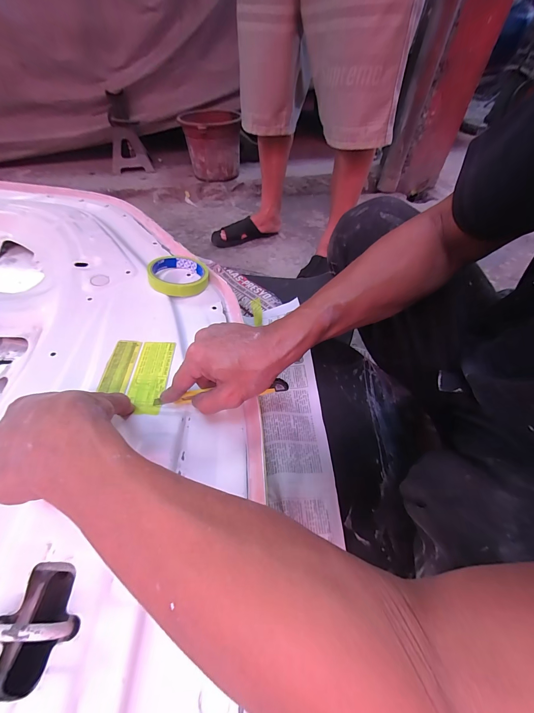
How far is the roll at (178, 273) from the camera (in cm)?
45.6
